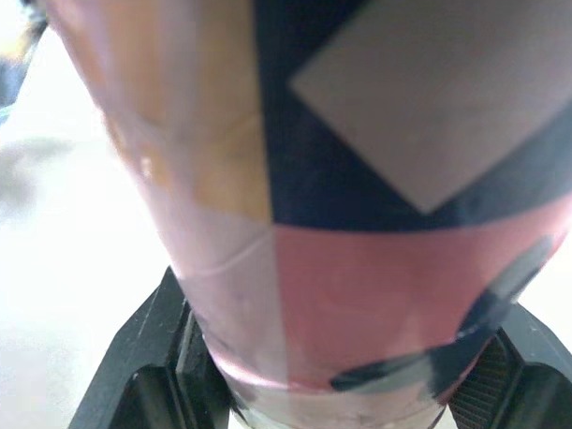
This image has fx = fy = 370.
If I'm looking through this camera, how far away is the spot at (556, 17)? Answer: 3.4 centimeters
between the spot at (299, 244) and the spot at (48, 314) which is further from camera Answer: the spot at (48, 314)
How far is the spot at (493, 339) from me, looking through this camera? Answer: 6.3 centimeters
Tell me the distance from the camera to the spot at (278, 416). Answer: 6.5 centimeters
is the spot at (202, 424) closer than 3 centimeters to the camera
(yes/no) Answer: no
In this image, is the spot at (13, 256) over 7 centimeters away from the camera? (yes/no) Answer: yes
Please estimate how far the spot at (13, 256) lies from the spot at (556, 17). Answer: 22.8 centimeters
